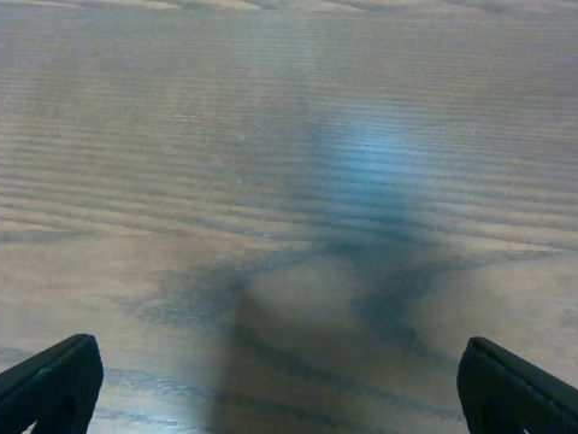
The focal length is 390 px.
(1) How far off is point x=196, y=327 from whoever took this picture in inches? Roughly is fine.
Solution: 8in
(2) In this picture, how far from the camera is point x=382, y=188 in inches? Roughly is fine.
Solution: 9in
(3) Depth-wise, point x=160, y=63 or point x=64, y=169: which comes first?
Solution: Point x=64, y=169
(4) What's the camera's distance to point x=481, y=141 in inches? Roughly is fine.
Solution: 9in
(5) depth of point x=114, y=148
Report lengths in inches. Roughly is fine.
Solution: 9in
